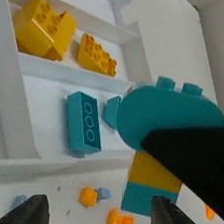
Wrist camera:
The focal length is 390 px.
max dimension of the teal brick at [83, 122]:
7.0cm.
